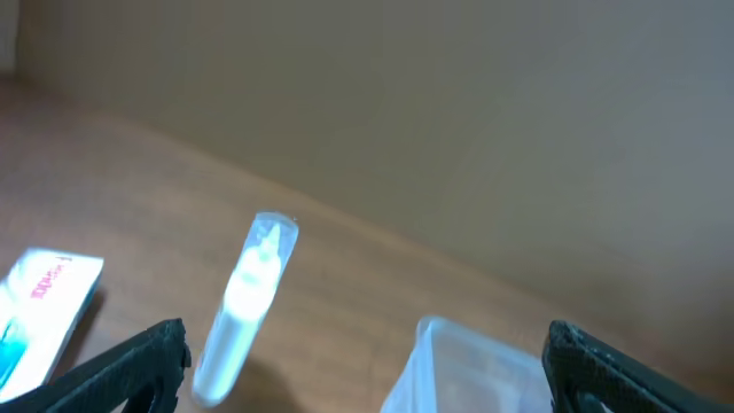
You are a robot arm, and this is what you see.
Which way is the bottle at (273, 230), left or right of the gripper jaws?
left
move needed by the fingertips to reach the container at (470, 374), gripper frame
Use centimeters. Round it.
right 8 / down 18 / forward 14
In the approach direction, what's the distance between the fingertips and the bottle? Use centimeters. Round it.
14
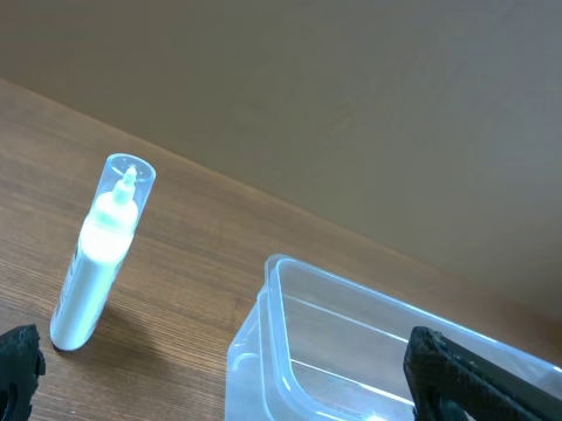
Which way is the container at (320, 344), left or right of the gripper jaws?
right
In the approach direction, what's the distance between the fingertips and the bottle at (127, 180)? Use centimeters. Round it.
14
